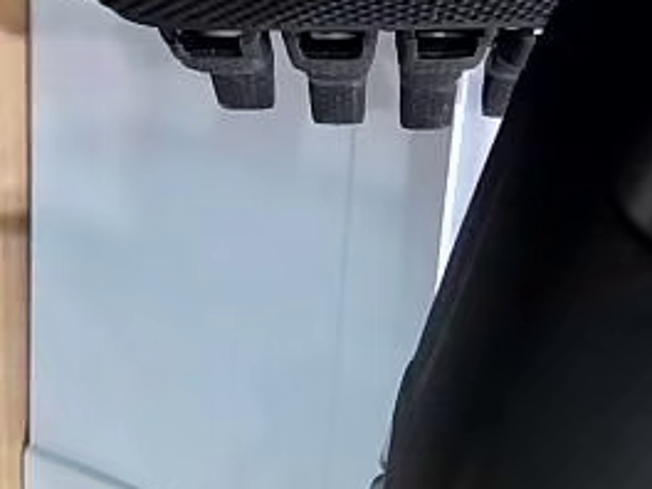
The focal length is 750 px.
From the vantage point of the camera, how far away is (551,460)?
7.4 cm

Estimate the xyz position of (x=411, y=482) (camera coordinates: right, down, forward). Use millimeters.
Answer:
(10, 27, 88)

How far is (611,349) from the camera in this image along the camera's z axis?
0.066 m

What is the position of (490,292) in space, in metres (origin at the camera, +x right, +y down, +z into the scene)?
(0.016, 0.005, 0.073)

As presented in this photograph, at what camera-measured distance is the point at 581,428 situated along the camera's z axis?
0.071m

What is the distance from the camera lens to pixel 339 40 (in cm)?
14.7

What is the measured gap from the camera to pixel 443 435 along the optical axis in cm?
8.2

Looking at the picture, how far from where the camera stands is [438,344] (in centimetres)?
8.2

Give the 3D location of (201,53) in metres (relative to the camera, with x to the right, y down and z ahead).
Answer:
(-0.022, -0.035, 0.135)

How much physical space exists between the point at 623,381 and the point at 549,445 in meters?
0.011

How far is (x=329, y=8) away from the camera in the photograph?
0.303 feet

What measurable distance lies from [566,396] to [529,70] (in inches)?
1.21

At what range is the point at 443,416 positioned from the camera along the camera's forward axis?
81 mm

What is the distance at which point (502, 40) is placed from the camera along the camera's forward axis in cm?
14.2
